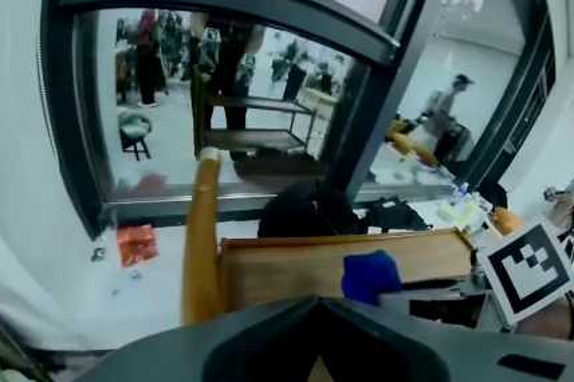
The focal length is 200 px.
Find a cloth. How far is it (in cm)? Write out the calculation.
Pixel: (370, 274)
Opposite edges: (341, 284), (398, 274)
Size in pixels = √((398 - 341)² + (284 - 274)²) = 58 px
Actual size ≈ 7.1 cm
Depth = focal length × actual size / size in pixels = 200 × 7.1 / 58 = 24.5 cm
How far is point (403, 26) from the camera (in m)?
0.469
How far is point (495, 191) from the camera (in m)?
1.839
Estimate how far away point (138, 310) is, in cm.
36.8
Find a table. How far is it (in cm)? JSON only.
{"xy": [282, 262], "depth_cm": 31.6}
